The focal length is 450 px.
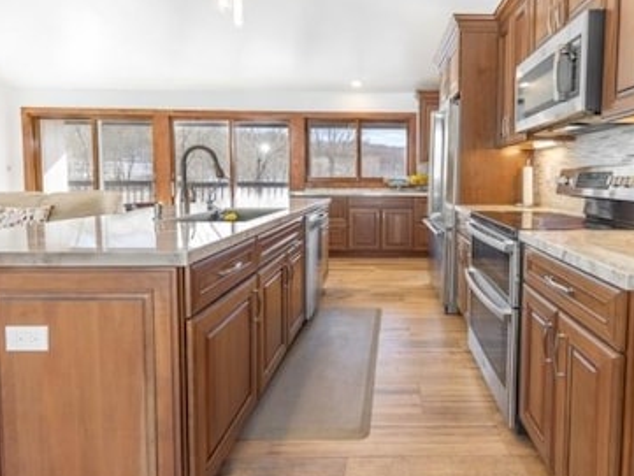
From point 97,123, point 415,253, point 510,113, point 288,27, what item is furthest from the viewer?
point 97,123

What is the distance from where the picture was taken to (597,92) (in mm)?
1591

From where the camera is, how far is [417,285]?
14.3 feet

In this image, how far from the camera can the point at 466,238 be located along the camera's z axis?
2.83 m

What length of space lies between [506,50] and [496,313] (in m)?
1.94

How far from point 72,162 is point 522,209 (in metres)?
6.47

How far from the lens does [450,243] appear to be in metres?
3.33

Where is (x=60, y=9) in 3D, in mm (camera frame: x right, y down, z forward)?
(-2465, -2296, 4818)

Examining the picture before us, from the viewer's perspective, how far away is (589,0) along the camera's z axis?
5.31 ft

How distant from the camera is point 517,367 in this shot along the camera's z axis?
179cm

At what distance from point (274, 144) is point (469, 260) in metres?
4.36

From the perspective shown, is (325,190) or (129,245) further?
(325,190)

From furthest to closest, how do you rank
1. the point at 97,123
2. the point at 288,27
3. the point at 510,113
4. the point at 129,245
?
the point at 97,123 > the point at 288,27 > the point at 510,113 > the point at 129,245

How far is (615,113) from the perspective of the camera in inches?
59.6

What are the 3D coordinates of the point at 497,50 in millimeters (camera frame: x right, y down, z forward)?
(1326, -1371, 2970)

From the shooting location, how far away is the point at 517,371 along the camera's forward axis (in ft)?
5.89

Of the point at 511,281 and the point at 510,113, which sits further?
the point at 510,113

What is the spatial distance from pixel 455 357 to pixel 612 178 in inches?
54.3

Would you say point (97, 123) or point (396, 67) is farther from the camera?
point (97, 123)

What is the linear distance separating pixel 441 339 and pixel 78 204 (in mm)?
3738

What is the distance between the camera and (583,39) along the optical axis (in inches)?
62.2

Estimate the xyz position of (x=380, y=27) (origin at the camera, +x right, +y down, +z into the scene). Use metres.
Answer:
(0.69, -2.21, 4.46)

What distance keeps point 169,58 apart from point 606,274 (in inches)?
221
